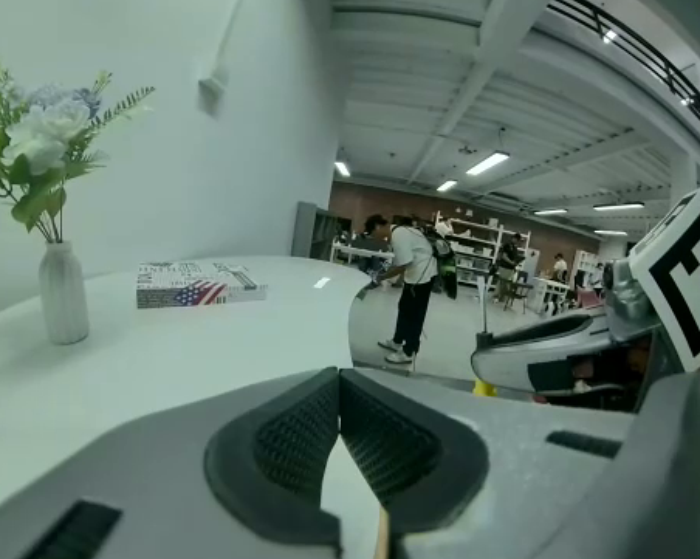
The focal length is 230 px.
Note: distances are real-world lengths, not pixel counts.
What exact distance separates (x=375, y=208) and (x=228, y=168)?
13.084 feet

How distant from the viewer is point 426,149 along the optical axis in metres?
3.531

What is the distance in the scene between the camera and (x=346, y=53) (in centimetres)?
163.0

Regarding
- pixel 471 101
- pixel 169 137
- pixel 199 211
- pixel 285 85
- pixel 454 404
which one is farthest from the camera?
pixel 471 101

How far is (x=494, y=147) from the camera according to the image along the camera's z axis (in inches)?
114.19

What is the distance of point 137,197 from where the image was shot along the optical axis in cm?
40.5

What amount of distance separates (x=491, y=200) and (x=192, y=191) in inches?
201.78

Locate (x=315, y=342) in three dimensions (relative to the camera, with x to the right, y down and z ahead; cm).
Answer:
(-5.5, 10.3, 36.9)

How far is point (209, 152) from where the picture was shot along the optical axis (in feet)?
1.980

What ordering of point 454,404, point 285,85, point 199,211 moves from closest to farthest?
point 454,404 → point 199,211 → point 285,85

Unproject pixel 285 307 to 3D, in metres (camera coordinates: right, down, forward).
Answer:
(-0.133, 0.060, 0.477)

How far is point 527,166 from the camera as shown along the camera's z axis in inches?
124.58

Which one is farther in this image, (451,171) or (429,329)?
(451,171)

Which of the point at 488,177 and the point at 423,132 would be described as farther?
the point at 488,177

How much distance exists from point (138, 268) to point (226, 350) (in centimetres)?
41.9

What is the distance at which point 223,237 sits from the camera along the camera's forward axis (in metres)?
0.807

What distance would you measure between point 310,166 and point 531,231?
15.909ft

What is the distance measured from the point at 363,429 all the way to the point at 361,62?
2.781 metres

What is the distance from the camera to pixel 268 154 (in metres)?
0.962

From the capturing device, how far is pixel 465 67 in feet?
5.021

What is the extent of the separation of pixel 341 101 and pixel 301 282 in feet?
7.139

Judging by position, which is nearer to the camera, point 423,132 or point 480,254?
point 423,132

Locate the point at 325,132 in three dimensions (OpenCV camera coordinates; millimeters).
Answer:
(-190, -1232, 1726)
